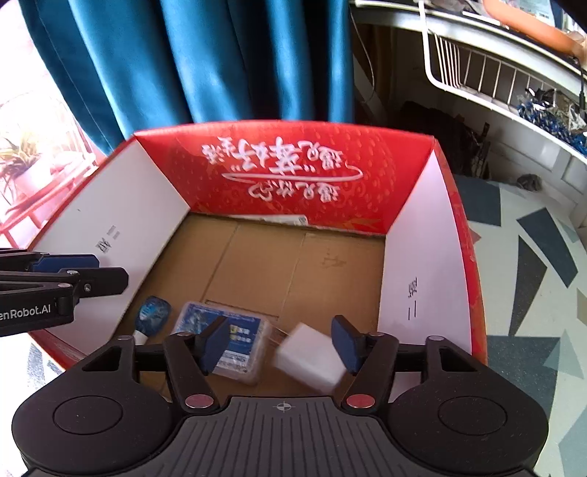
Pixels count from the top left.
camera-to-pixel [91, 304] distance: 0.196 m
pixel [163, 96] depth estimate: 0.347 m
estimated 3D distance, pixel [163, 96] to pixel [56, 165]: 0.591 m
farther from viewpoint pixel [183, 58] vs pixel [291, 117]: pixel [291, 117]
